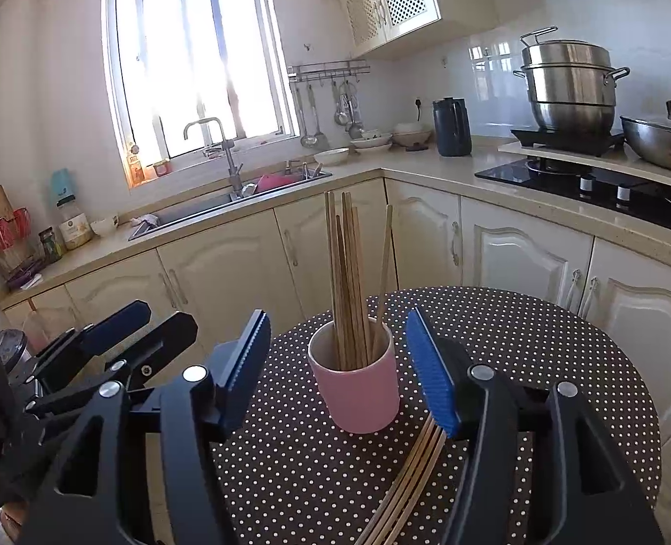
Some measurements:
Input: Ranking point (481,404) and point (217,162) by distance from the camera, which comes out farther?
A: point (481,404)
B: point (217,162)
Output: B
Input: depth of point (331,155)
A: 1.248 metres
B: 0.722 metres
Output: A
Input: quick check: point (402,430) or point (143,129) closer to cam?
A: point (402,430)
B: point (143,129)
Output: A
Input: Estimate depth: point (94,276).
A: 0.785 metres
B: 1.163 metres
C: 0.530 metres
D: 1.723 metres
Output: A
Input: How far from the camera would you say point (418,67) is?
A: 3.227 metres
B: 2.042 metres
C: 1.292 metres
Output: C
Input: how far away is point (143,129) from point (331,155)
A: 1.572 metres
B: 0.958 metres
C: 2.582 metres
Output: B
